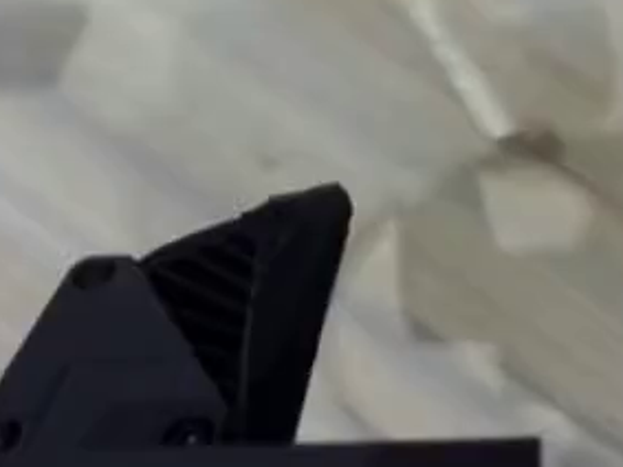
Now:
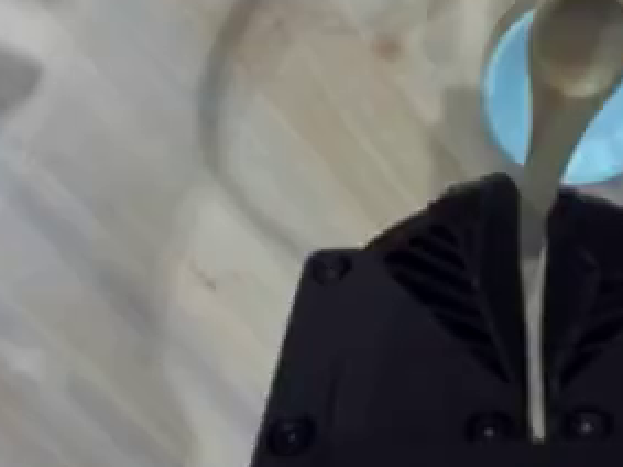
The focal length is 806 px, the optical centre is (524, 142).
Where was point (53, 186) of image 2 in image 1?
[117, 110]
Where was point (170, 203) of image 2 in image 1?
[217, 97]
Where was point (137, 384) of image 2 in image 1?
hidden
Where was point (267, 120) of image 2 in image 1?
out of view
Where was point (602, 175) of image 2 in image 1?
out of view
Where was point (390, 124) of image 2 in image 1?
out of view
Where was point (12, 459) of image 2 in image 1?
hidden
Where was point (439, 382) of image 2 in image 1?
on the gripper
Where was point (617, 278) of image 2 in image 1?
on the gripper
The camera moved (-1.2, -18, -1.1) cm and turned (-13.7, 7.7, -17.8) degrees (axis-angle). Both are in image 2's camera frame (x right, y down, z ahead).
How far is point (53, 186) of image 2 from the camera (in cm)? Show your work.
In image 1: (117, 110)
Lens distortion: small
Corrected for the turn = (117, 110) rotated by (13.7, -7.7, 17.8) degrees = (7, -260)
Disparity in y = -260 − 186 = -446 px
Pixels from centre = -260 − 142 = -402 px
Depth = (focal length × move down − pixels from centre × move ahead) / disparity = (806 × (-18) − (-402) × (-1.1)) / (-446) = (-14508 − 442.2) / (-446) = -14950.2 / (-446) = 33.5 cm
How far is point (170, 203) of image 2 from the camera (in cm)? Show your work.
In image 1: (217, 97)
Lens distortion: small
Corrected for the turn = (217, 97) rotated by (13.7, -7.7, 17.8) degrees = (128, -234)
Disparity in y = -234 − 203 = -437 px
Pixels from centre = -234 − 142 = -376 px
Depth = (focal length × move down − pixels from centre × move ahead) / disparity = (806 × (-18) − (-376) × (-1.1)) / (-437) = (-14508 − 413.6) / (-437) = -14921.6 / (-437) = 34.1 cm
